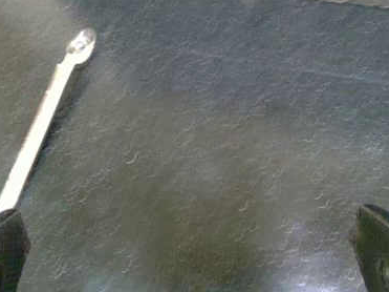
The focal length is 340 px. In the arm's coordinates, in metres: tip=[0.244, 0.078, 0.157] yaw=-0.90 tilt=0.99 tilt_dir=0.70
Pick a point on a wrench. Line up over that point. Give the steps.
Wrench: pixel (47, 124)
Where the gripper would land: (203, 270)
Gap right in the image ≈ -0.132 m
Gap up in the image ≈ 0.107 m
Image right, in the arm's axes = (cos(yaw), sin(yaw)) = (cos(-0.90), sin(-0.90)) = (0.622, -0.783)
Image up, in the arm's axes = (-sin(yaw), cos(yaw)) = (0.783, 0.622)
Move = gap right * image right + gap up * image up = -0.132 * (0.622, -0.783) + 0.107 * (0.783, 0.622) = (0.002, 0.170) m
New position = tip + move = (0.244, 0.078) + (0.002, 0.170) = (0.246, 0.248) m
Length of the move = sqrt(0.002^2 + 0.170^2) = 0.170 m
Lined up to begin with (within 0.02 m)? 0.170 >= 0.02, so no
